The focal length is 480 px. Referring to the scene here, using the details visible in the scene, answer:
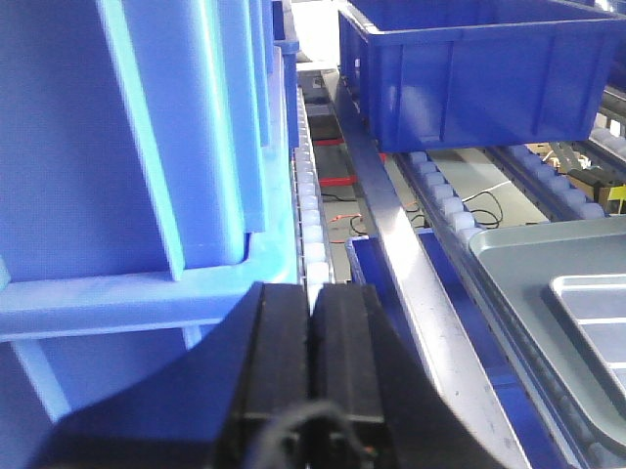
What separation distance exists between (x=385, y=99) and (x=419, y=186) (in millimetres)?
119

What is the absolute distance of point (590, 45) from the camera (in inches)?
23.14

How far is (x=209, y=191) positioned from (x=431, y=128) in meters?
0.538

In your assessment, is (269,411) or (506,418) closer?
(269,411)

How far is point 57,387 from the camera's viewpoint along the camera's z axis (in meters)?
0.196

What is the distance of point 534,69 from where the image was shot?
0.605 meters

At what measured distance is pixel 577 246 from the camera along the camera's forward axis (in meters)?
0.444

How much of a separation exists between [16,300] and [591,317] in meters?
0.373

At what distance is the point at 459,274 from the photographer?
451 millimetres

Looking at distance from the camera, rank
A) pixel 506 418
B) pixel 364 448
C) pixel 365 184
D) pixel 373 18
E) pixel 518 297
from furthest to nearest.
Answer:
pixel 373 18, pixel 365 184, pixel 518 297, pixel 506 418, pixel 364 448

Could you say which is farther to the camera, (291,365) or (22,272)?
(22,272)

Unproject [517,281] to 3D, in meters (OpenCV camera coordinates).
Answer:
(0.183, 0.059, 0.412)

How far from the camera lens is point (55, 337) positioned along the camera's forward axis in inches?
7.26

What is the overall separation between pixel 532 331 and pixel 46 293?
1.061 feet

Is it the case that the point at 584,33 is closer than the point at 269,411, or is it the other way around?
the point at 269,411

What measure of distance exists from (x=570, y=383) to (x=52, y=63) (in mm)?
328

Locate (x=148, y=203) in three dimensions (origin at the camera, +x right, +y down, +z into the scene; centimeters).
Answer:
(-5.0, -0.3, 15.7)

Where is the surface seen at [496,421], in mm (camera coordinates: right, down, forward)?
(105, 113, 263)

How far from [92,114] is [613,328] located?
37.4 centimetres

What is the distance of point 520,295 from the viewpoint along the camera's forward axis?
0.395 metres

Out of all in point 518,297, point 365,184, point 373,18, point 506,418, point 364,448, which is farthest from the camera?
point 373,18

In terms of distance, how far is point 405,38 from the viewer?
0.574 m

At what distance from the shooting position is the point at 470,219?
1.647 ft
